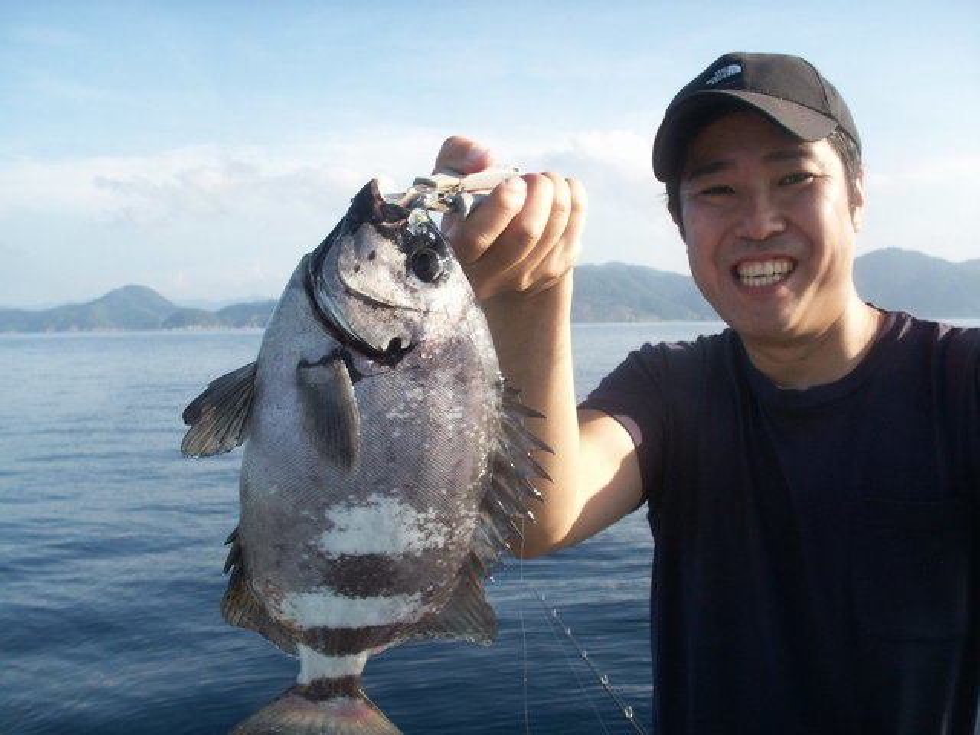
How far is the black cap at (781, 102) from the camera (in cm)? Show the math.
Opposite edges: (651, 159), (856, 124)
Real size ≈ 18.3 cm
Size in pixels = √((856 − 651)² + (159 − 124)²) = 208 px
Focal length ≈ 1050 px
Distance = focal length × real size / size in pixels = 1050 × 18.3 / 208 = 92.4 cm
